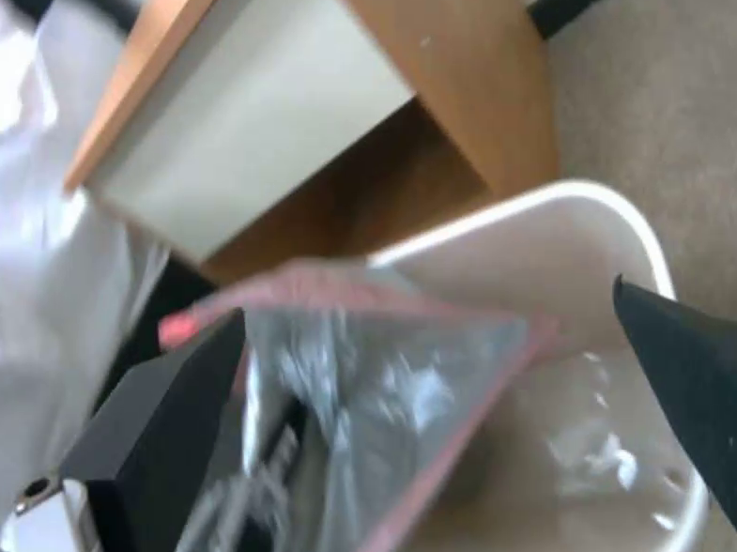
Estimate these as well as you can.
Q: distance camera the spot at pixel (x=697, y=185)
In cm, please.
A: About 47 centimetres.
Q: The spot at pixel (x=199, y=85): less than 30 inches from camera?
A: Yes
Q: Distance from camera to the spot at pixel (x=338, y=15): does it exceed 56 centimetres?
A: No
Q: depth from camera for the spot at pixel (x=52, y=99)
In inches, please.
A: Depth: 25 inches.
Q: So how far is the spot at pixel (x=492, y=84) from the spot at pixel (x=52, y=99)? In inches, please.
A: Around 23 inches.
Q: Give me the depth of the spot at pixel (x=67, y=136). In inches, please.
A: Roughly 25 inches.
